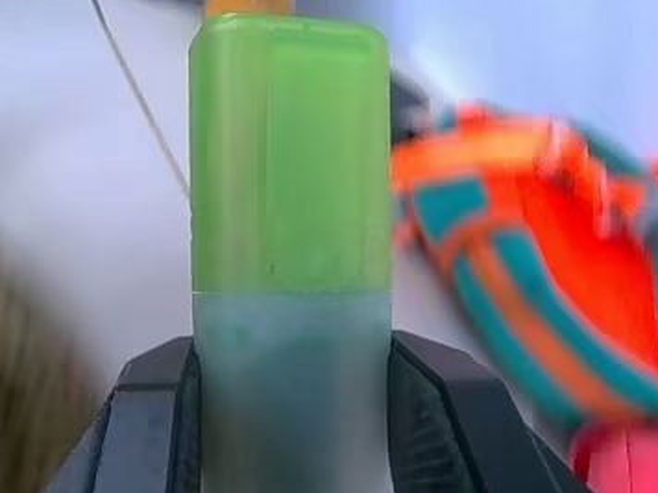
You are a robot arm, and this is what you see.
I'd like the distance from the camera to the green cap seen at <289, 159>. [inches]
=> 3
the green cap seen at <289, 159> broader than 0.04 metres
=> no
